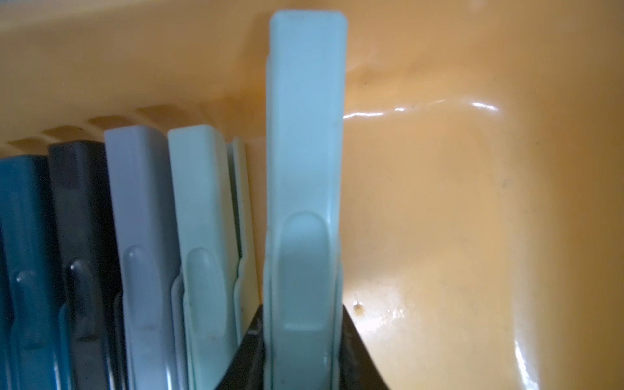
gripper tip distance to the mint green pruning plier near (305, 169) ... 6.5 cm
